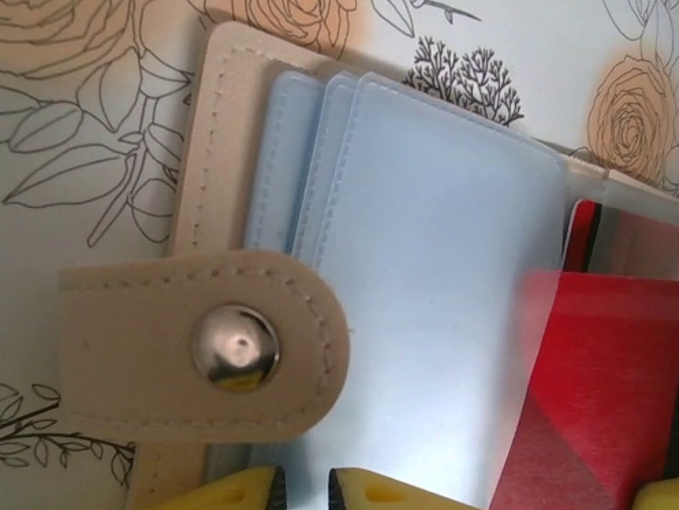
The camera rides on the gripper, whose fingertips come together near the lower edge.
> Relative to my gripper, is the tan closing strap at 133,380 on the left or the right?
Left
